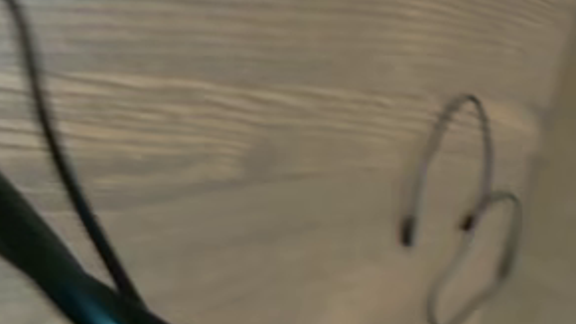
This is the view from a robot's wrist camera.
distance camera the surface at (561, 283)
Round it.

Roughly 0.90 metres.

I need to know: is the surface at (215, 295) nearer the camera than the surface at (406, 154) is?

yes

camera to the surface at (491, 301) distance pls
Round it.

Looks like 0.96 metres.

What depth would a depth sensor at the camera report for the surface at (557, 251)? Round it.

It's about 0.90 metres away.

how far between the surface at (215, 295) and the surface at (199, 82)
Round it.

~0.18 metres

